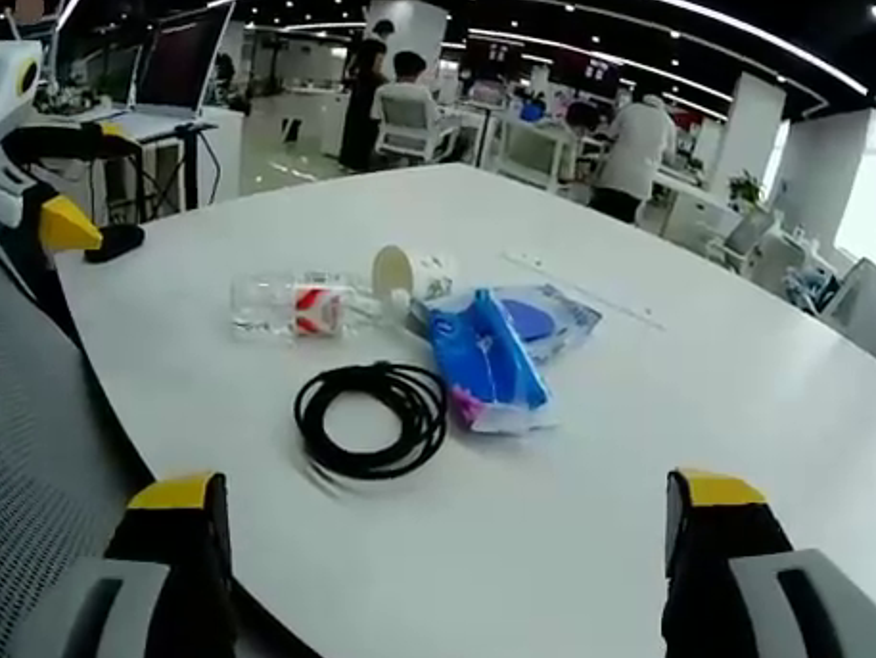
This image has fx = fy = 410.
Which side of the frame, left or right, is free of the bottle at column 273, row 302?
right
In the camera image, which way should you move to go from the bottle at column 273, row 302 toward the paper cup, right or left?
right
